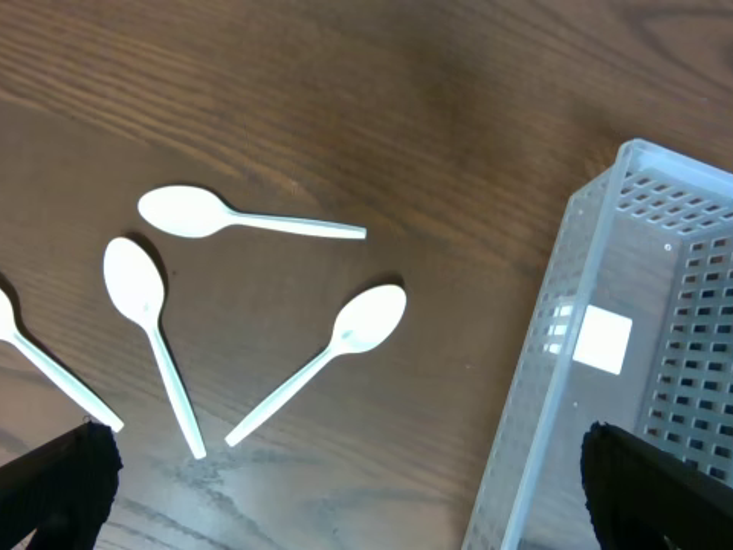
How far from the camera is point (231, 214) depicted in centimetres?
37.0

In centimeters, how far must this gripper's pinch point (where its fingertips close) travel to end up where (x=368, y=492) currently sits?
29.6

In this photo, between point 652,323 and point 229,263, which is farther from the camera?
point 652,323

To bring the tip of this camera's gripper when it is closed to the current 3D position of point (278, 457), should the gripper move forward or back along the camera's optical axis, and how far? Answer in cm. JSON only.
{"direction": "forward", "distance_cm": 26.3}

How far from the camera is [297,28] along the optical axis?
400mm

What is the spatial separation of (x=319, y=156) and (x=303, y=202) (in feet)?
0.129

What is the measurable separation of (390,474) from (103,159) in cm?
32.1

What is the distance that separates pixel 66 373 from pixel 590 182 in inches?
16.20

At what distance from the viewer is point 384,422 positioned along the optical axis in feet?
1.215

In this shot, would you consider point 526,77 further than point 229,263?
Yes

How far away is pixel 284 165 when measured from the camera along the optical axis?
384mm

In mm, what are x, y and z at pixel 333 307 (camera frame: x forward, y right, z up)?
(376, -25, -25)

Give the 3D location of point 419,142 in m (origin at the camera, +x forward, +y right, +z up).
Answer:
(0.399, 0.042, 0.106)

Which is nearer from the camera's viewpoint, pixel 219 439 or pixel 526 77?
pixel 219 439

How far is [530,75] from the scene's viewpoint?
16.46 inches

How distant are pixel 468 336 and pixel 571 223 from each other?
117 millimetres

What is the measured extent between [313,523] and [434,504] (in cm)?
9.0

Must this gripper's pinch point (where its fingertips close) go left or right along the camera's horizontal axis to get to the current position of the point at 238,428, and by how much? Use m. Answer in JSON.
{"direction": "left", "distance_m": 0.088}

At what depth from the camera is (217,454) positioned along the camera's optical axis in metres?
0.354

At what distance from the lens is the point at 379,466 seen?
14.42 inches

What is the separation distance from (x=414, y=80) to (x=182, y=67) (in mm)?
186

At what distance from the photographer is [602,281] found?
1.312 feet

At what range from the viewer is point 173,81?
0.382 m

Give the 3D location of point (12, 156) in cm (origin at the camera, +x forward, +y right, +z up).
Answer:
(36.1, -26.8, 9.0)

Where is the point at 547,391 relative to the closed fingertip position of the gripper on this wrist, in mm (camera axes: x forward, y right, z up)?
(210, 114, -37)
